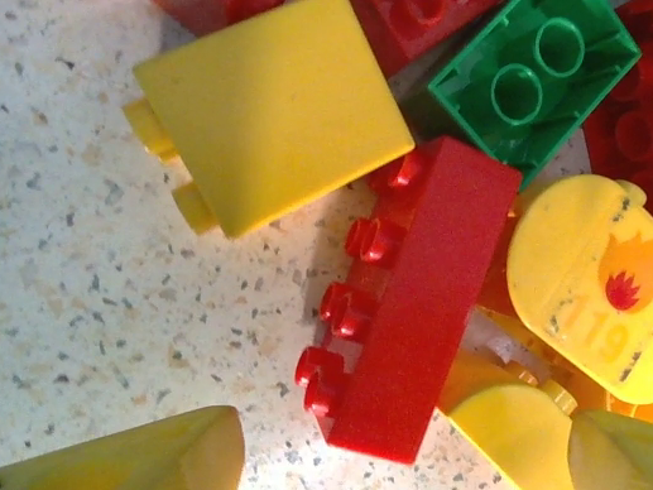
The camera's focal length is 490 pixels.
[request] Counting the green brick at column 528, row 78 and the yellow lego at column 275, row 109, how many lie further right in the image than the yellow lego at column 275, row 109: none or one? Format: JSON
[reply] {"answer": "one"}
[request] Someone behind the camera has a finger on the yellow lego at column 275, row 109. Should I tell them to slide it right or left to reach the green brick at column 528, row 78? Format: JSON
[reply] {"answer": "right"}
